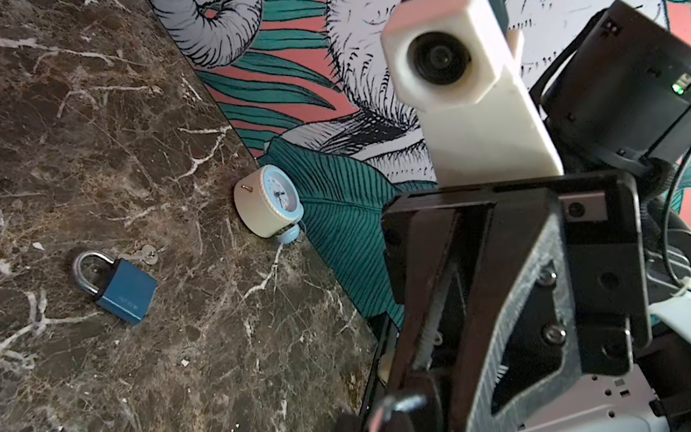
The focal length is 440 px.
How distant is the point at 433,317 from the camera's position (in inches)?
5.48

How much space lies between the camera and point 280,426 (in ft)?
1.649

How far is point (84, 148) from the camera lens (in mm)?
456

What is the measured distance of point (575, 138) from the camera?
0.699 ft

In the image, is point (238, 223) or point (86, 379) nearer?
point (86, 379)

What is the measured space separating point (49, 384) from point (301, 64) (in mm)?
526

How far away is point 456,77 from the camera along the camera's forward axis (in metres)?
0.141

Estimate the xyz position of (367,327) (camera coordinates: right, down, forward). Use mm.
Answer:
(39, 173, 755)

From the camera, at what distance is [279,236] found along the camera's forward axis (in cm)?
61.8

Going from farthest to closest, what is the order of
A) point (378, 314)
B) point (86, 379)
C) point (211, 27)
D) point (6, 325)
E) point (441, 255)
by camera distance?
point (378, 314) → point (211, 27) → point (86, 379) → point (6, 325) → point (441, 255)

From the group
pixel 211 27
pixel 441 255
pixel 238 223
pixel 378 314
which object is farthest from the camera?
pixel 378 314

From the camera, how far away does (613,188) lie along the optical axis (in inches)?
6.05

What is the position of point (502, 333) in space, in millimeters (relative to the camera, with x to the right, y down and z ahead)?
(45, 31, 126)

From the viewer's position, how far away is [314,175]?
772 millimetres

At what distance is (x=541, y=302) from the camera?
0.150 metres

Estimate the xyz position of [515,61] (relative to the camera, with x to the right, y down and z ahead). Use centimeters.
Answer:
(5.9, -5.1, 14.8)

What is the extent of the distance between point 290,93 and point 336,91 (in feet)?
0.261

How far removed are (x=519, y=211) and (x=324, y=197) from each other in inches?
25.23

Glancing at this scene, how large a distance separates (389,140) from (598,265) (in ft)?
1.886

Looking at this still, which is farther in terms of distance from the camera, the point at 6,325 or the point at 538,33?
the point at 538,33

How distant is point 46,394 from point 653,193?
1.345 ft

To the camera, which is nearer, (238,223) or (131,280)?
(131,280)

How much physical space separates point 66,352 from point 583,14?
0.692m
